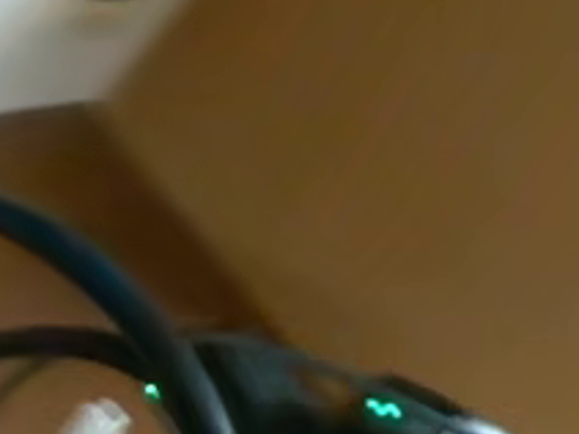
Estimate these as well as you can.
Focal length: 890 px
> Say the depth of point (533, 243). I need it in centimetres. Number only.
95.4
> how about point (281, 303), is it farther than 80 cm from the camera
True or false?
true
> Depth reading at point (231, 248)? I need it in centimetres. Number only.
112.1
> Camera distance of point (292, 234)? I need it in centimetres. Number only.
108.2
